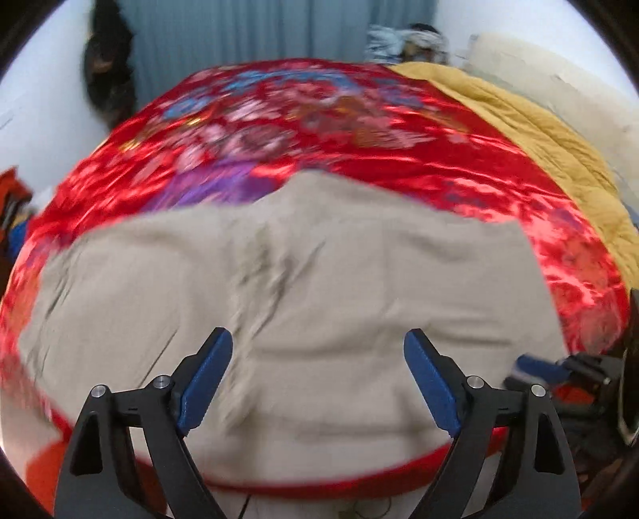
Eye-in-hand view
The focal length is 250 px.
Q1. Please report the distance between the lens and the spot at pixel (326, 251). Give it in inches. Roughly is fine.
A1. 8

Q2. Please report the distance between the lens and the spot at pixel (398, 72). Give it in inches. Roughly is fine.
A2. 40

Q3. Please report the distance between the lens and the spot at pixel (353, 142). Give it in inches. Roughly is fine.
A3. 14

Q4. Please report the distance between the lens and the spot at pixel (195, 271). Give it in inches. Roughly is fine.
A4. 8

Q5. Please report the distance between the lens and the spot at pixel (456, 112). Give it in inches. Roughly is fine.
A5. 23

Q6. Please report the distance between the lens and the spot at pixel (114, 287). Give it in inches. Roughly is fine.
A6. 7

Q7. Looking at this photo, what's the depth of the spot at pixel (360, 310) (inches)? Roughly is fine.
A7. 7

